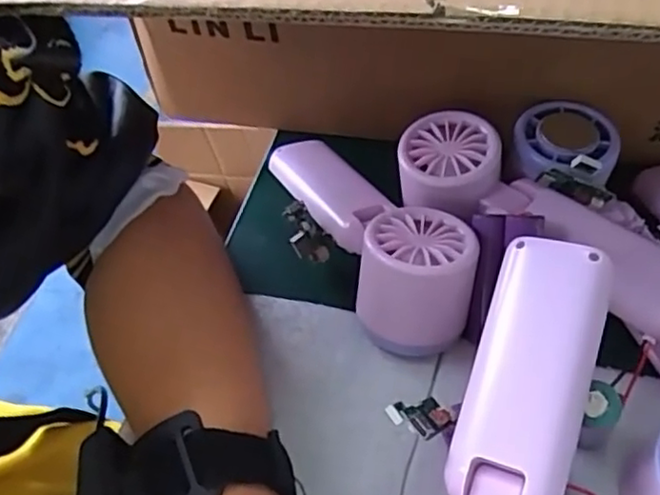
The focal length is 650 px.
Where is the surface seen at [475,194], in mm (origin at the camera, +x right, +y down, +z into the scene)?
(77, -28, 344)

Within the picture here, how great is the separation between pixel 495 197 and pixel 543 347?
11.6 cm

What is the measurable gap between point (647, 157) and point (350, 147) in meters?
0.185

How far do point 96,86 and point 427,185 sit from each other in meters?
0.177

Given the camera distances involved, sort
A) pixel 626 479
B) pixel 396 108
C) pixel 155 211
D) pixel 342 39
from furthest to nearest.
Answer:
pixel 396 108 > pixel 342 39 > pixel 155 211 > pixel 626 479

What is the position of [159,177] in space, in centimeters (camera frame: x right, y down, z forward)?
(-8.5, -3.5, 32.6)

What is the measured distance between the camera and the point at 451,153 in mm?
351

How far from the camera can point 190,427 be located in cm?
24.2

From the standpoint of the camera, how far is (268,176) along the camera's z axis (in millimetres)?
414

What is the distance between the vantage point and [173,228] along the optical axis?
326 mm

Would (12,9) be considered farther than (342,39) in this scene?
No

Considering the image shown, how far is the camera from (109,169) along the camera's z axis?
0.302 metres

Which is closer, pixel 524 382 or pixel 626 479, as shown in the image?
pixel 524 382

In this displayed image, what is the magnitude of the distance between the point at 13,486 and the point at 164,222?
0.223 m

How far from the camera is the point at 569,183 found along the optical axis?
1.103ft

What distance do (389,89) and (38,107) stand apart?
204 millimetres

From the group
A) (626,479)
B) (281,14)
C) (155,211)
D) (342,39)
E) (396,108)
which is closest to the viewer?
(281,14)

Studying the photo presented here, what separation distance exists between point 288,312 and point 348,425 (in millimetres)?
71

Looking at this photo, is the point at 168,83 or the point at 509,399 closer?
the point at 509,399

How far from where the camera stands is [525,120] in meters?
0.365

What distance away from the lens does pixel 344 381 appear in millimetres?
321

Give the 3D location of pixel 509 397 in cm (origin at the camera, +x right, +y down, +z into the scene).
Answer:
(6.9, 5.7, 25.0)

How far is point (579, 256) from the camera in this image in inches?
9.89
